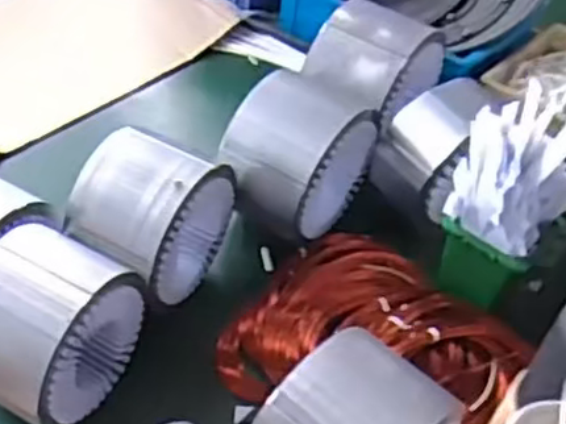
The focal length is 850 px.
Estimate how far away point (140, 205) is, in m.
0.762
